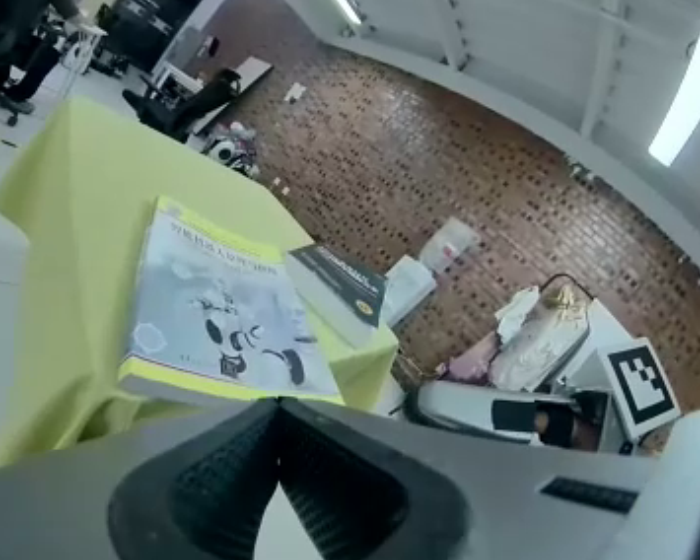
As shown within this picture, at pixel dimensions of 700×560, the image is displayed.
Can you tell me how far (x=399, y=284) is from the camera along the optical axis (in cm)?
246.7

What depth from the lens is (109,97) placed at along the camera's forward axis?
2460 mm

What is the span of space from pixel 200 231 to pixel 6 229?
1.272 meters

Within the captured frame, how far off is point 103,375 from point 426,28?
162.15 inches

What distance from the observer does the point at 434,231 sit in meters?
2.767

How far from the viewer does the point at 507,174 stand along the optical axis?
257.3 cm

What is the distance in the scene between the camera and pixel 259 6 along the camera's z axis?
15.710 feet

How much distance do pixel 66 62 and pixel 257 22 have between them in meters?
4.118

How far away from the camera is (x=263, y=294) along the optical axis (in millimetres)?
325

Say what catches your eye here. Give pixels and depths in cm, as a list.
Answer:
- white book [213,304]: 24.7 cm

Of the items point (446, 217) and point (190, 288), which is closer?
point (190, 288)

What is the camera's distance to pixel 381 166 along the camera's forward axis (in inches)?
121.66

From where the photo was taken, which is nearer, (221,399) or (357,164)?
(221,399)

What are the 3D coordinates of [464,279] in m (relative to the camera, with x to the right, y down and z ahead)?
(0.988, -0.001, 2.605)

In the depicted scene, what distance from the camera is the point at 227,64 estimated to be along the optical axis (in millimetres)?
4748

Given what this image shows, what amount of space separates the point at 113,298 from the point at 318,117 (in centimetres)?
401.7

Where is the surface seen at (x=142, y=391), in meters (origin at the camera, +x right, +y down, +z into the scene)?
(-0.123, 0.073, 0.149)

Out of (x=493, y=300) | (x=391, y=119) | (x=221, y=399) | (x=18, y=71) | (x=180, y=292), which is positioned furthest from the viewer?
(x=391, y=119)
